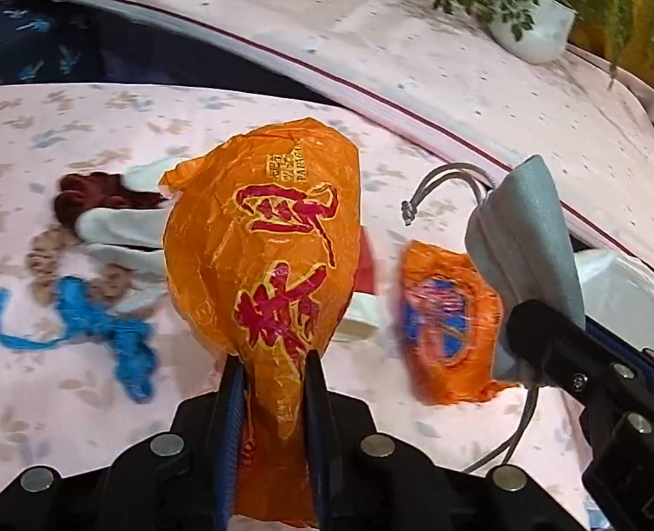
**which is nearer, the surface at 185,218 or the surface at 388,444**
surface at 388,444

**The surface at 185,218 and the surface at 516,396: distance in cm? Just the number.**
26.5

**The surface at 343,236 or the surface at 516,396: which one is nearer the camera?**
surface at 343,236

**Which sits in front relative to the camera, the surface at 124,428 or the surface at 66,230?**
surface at 124,428

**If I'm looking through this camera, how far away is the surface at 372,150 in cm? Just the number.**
40.5

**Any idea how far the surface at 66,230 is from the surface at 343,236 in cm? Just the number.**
20.1

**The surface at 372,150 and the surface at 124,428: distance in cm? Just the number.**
32.3

